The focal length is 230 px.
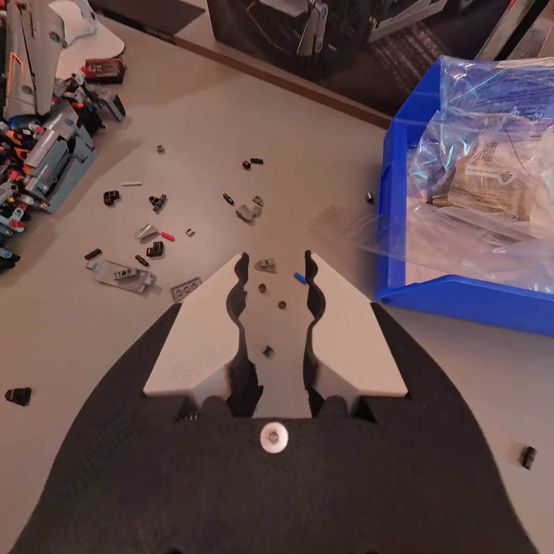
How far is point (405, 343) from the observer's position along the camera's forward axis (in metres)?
0.076

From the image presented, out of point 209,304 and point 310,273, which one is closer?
point 209,304

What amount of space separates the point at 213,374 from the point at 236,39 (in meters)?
0.511

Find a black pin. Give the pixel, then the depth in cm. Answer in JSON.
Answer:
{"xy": [267, 351], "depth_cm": 21.2}

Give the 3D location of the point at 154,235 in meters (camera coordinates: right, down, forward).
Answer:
(-0.140, -0.048, 0.264)

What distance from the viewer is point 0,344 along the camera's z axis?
22.3 cm

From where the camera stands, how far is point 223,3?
13.42 inches

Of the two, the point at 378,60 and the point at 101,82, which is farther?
the point at 101,82

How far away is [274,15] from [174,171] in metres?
0.252

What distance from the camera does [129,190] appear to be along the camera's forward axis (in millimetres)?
287

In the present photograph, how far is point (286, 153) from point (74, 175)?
0.264 meters

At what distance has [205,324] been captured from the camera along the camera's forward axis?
3.24 inches

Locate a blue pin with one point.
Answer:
[299,278]

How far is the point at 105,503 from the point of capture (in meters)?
0.041

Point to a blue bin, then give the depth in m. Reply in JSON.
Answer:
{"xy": [395, 210], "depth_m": 0.211}

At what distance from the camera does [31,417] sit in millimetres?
200

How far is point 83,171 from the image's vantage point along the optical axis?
0.294 meters

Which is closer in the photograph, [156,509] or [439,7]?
[156,509]

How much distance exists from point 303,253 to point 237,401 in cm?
15.7

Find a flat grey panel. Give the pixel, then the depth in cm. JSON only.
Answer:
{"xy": [110, 271], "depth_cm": 24.4}

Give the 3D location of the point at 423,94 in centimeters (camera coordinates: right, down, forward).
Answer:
(14.1, -17.6, 22.4)
